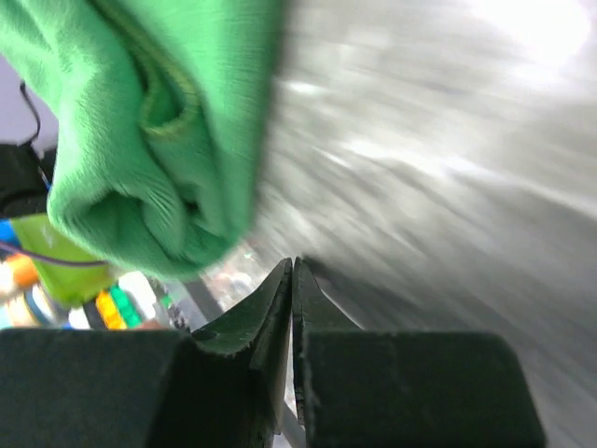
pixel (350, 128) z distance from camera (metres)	0.09
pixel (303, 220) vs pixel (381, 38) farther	pixel (303, 220)
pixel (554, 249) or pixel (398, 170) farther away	pixel (398, 170)
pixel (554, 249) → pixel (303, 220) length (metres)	0.08
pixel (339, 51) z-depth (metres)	0.08
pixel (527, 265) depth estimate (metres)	0.07
